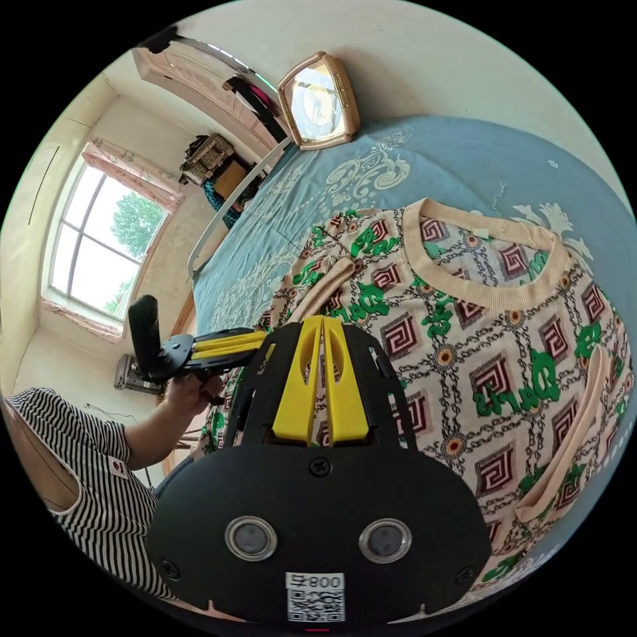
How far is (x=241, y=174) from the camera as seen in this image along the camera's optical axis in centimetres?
171.1

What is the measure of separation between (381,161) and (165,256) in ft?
11.220

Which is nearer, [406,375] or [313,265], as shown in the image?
[406,375]

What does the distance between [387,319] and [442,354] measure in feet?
0.259

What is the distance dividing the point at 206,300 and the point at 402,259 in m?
0.725

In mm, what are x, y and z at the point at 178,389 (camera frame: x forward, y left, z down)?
(194, 188, 85)

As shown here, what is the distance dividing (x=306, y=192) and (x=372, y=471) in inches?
24.68

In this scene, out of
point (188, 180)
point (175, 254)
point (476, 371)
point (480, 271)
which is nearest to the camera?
point (476, 371)

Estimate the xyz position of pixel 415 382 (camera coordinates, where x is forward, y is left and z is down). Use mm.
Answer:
(178, -100, 61)

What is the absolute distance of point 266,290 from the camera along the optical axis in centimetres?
41.6

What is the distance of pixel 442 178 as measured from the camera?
22.2 centimetres

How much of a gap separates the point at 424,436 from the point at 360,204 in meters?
0.396

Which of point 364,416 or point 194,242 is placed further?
point 194,242

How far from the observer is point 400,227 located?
0.243 meters

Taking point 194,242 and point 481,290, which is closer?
point 481,290

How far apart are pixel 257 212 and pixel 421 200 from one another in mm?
675

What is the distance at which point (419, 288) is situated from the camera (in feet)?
0.676

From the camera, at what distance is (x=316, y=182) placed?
1.548ft

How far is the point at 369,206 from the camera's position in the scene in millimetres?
308

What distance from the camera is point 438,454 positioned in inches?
5.38

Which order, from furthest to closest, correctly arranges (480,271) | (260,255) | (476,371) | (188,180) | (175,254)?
(175,254), (188,180), (260,255), (480,271), (476,371)

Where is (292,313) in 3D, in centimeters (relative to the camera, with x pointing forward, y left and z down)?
(31.4, 4.8, -2.0)

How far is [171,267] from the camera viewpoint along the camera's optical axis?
2469 mm
